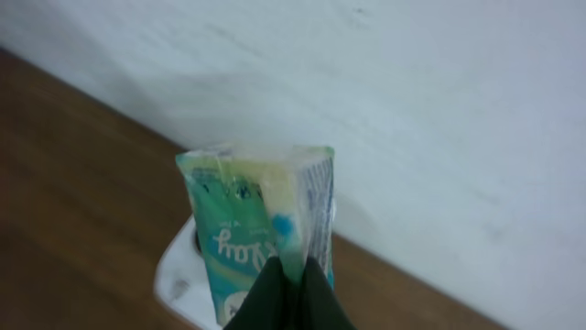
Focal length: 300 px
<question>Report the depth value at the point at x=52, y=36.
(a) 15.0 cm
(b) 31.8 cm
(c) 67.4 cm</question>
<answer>(b)</answer>
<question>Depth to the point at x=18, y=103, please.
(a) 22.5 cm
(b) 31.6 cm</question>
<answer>(b)</answer>
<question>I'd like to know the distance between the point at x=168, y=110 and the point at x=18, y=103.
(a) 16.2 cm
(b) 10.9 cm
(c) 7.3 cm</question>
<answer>(a)</answer>
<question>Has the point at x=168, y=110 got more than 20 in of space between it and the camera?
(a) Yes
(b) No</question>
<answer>(b)</answer>
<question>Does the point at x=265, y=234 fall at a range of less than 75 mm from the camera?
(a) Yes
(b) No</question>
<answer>(b)</answer>
